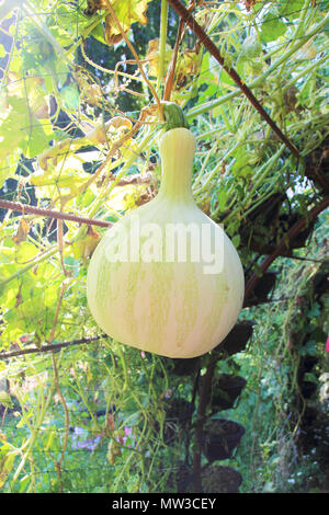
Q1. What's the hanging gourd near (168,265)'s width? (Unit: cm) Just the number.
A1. 17.0

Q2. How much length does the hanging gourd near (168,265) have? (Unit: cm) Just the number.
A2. 28.0

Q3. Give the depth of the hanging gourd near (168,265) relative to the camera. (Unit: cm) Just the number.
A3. 58.1

